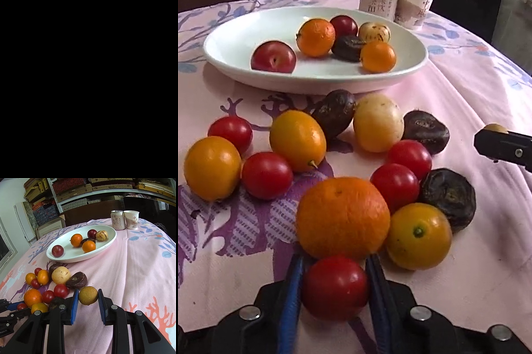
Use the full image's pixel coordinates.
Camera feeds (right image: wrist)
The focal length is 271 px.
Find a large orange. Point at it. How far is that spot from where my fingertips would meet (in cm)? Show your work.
Where the fingertips would meet: at (333, 267), depth ≈ 13.1 cm
Large orange: at (343, 218), depth ≈ 11.9 cm
Forward = object depth − fingertip depth = 11.9 − 13.1 = -1.2 cm
Right of the fingertips ≈ 0.4 cm
Down from the fingertips ≈ -2.5 cm
Straight-line distance = √(forward² + right² + down²) = √((-1.2)² + 0.4² + (-2.5)²) = 2.8 cm
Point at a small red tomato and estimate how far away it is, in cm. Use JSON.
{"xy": [335, 287], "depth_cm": 10.2}
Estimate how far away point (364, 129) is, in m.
0.180
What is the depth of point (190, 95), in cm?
22.5
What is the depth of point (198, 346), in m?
0.067
